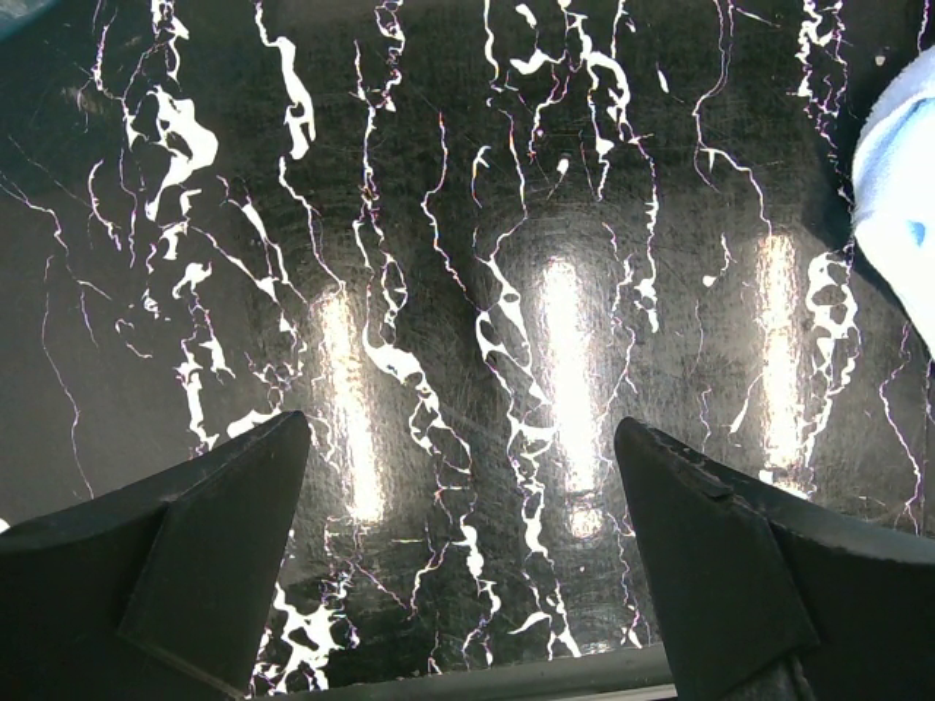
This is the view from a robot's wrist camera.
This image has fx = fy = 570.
Prompt: Given the gripper's current pointing direction, how far ahead of the fingertips is the towel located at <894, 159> in cm? Round it.
Response: Around 15cm to go.

Prompt: Do you need to move left to be aligned with the towel?
Response: Nope

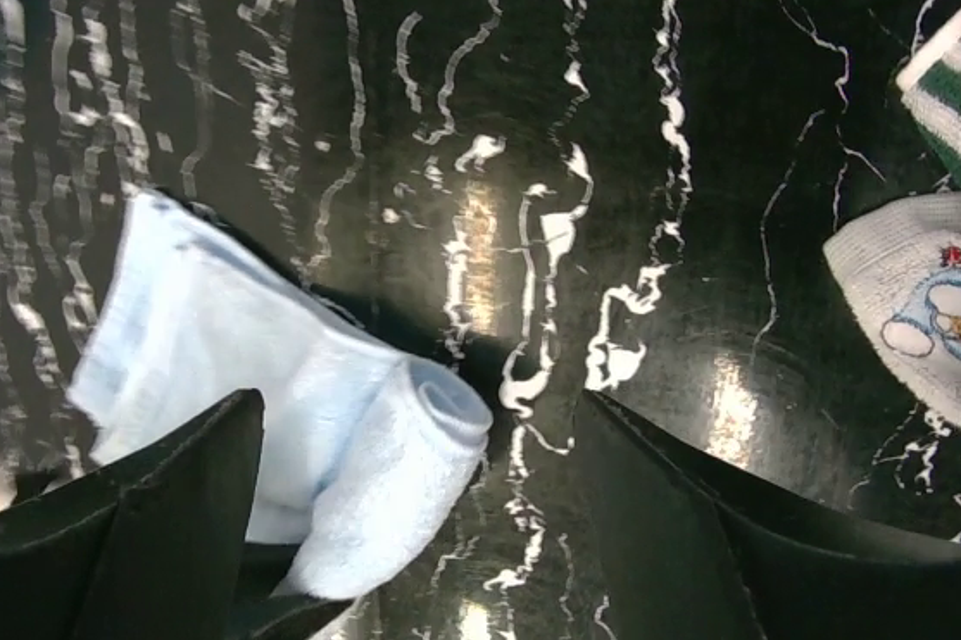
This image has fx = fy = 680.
Prompt: Given the gripper's current pointing direction, how far ahead of the fingertips is the striped towel located at <932, 80> in cm? Round it.
Response: Around 11cm to go.

Prompt: Do you need to move left to be aligned with the striped towel located at <932, 80>?
Response: Nope

